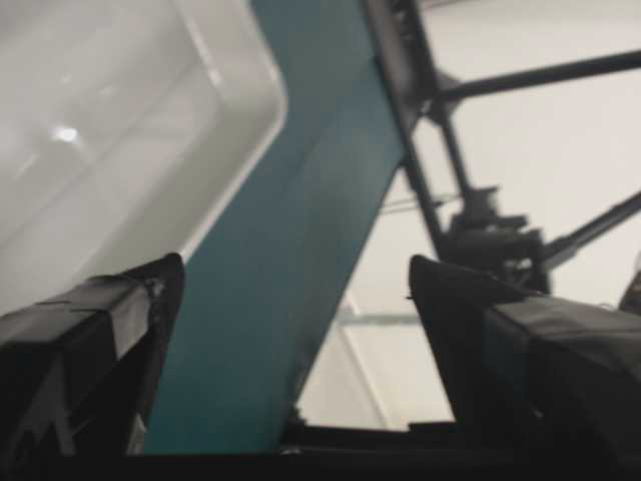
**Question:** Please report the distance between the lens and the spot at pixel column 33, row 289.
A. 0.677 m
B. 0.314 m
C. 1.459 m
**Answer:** B

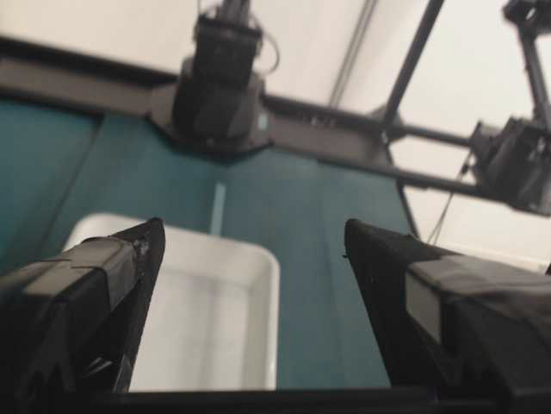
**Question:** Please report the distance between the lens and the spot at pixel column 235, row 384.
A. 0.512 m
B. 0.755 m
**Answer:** A

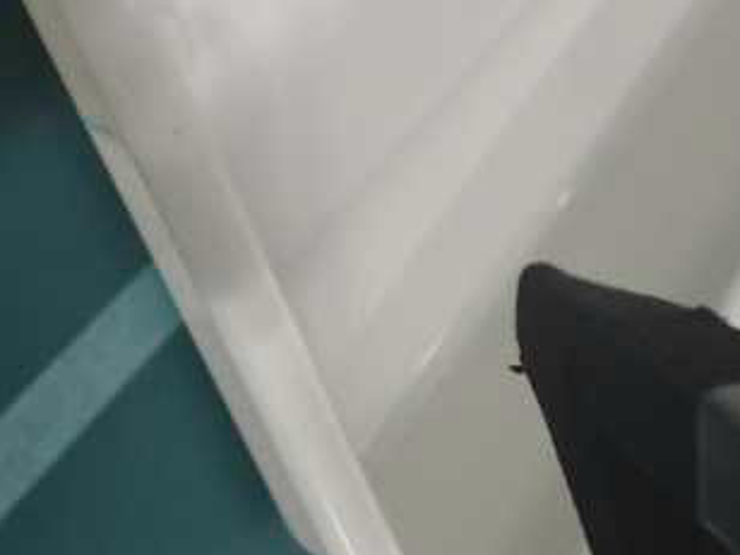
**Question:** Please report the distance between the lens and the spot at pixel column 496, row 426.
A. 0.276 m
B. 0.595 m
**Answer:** A

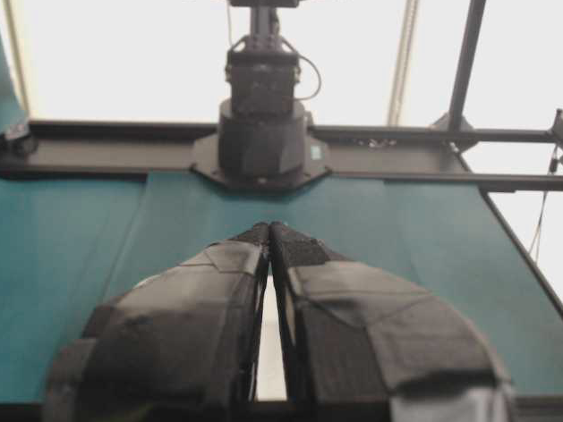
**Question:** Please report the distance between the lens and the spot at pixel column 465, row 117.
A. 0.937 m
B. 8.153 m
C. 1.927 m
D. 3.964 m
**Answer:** A

